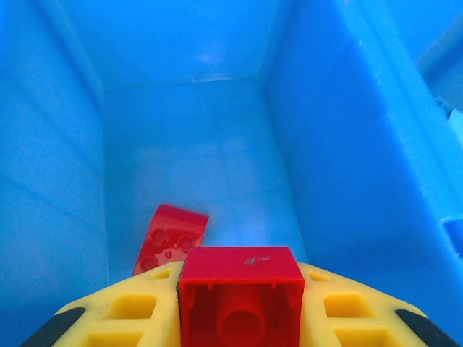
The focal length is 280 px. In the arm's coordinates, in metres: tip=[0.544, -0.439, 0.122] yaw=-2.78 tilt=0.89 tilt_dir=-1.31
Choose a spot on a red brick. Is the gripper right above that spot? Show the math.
Red brick: at (241, 285)
Going straight down, the gripper lands at: (239, 280)
Gap right in the image ≈ -0.002 m
Gap up in the image ≈ -0.002 m
Image right, in the arm's axes = (cos(yaw), sin(yaw)) = (cos(-2.78), sin(-2.78)) = (-0.935, -0.354)
Image up, in the arm's axes = (-sin(yaw), cos(yaw)) = (0.354, -0.935)
Move = gap right · image right + gap up · image up = -0.002 · (-0.935, -0.354) + (-0.002) · (0.354, -0.935) = (0.001, 0.003) m
Target = tip + move = (0.544, -0.439) + (0.001, 0.003) = (0.545, -0.436) m
Distance to move = √(0.001² + 0.003²) = 0.003 m
Lined up (within 0.02 m)? 0.003 < 0.02, so yes
